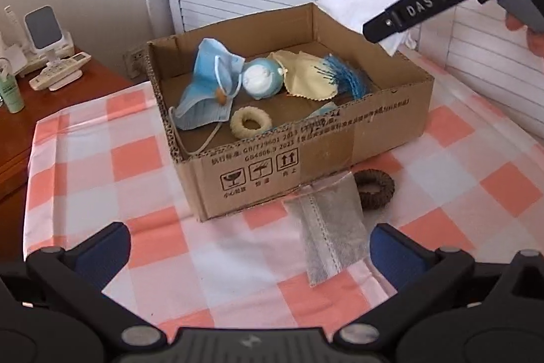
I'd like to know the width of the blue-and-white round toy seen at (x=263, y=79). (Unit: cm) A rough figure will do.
5 centimetres

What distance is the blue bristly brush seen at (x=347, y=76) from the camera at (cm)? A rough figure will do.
40 centimetres

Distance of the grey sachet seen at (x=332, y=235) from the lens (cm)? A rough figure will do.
27 centimetres

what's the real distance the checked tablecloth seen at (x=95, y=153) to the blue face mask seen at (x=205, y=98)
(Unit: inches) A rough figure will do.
6 inches

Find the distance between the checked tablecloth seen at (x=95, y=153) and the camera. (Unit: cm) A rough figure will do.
40 centimetres

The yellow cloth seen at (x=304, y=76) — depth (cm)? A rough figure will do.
40 centimetres

